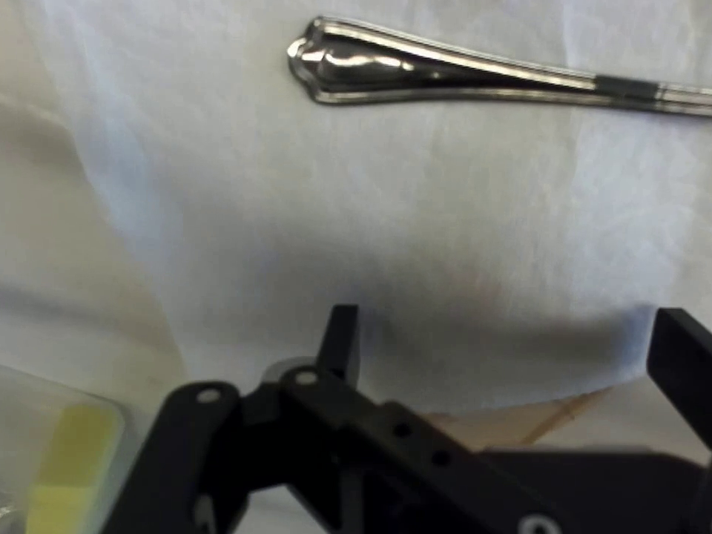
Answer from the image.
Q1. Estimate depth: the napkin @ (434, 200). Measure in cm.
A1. 14.6

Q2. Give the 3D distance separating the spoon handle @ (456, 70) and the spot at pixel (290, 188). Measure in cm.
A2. 5.2

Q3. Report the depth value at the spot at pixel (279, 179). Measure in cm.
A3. 14.6

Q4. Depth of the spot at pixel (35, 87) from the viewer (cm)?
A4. 13.9

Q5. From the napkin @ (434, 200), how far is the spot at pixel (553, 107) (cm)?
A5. 3.8

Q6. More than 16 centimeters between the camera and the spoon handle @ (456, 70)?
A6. No.

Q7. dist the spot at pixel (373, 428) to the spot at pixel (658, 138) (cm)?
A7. 10.4

